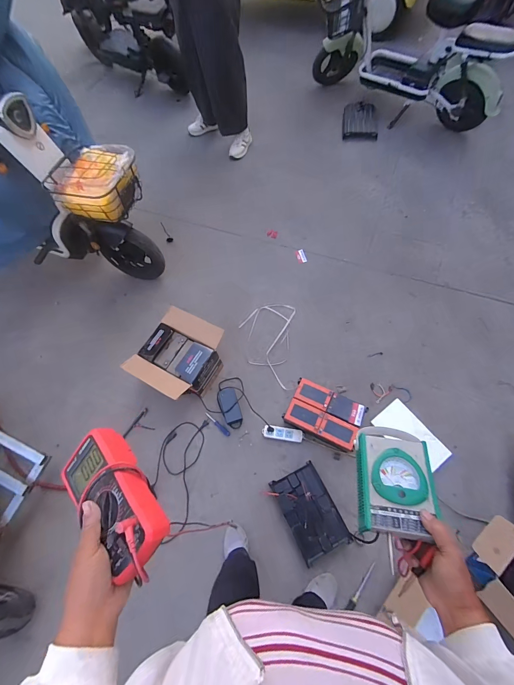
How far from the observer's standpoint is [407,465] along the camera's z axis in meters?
0.491

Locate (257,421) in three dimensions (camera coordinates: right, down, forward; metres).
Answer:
(0.001, 0.368, 1.402)

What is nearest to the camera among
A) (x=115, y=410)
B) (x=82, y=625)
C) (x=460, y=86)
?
(x=82, y=625)

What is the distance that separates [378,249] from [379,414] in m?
0.906

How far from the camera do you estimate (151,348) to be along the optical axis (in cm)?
138.7

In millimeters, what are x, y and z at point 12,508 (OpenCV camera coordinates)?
(-962, 654, 1184)

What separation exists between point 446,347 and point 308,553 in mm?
1186

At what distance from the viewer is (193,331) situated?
1421mm

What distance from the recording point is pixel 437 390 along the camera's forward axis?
1465 mm

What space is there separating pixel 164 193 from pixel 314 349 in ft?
4.810

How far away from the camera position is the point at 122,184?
1.232m

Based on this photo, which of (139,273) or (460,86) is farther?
(460,86)

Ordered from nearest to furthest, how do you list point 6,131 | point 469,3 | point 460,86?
point 6,131 < point 469,3 < point 460,86

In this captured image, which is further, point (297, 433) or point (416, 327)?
point (416, 327)

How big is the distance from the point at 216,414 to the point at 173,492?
0.378 meters

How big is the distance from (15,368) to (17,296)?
16.48 inches

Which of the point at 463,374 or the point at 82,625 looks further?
the point at 463,374

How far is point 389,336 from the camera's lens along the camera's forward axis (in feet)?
5.068

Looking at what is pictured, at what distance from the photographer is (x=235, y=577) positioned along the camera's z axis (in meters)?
0.960

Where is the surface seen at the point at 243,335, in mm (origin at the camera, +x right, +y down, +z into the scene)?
(-71, -38, 1584)

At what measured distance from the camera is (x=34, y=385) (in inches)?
63.68

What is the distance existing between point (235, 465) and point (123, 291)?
1223 millimetres

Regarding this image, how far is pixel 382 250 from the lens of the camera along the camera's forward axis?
5.525 ft
